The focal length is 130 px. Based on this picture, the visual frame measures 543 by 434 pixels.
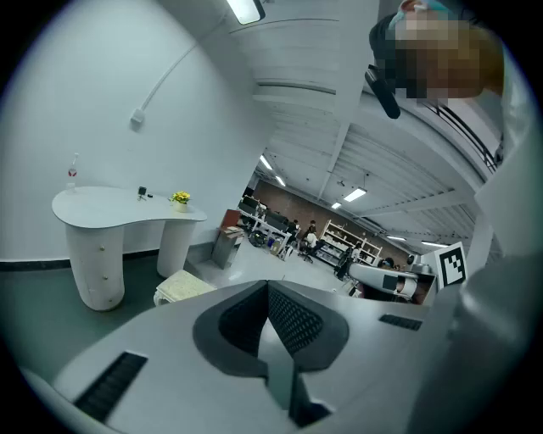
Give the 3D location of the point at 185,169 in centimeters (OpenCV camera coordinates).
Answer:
(-90.6, -52.0, 118.5)

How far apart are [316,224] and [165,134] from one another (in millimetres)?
5510

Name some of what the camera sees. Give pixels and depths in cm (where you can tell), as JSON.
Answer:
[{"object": "stool", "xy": [183, 288], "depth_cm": 67.0}, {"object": "dressing table", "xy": [126, 213]}]

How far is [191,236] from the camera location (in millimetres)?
1131

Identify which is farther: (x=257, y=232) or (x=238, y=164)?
(x=257, y=232)

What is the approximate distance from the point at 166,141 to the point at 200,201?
869 millimetres

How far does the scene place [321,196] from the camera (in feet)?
17.079

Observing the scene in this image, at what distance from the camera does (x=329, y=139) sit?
1932mm

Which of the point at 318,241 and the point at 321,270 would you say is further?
the point at 318,241

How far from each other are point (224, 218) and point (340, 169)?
2836mm

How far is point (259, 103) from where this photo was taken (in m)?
1.568

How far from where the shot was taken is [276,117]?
2.018 metres

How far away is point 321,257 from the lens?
5377 millimetres

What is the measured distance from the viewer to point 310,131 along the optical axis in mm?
2004

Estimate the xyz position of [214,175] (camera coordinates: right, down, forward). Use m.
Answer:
(-0.746, -0.571, 1.602)

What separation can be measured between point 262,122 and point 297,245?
474.0 cm

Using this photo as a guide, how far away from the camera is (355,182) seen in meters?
2.946

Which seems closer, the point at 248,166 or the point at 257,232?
the point at 248,166
